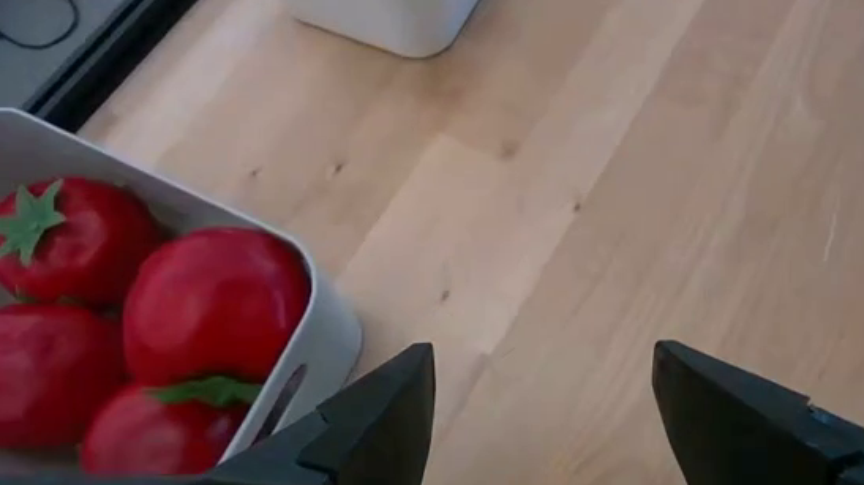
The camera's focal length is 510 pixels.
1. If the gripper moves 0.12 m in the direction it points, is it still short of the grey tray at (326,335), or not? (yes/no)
no
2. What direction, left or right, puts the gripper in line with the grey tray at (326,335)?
left
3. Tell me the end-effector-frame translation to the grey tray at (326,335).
0.078 m left / 0.035 m down / 0.090 m forward
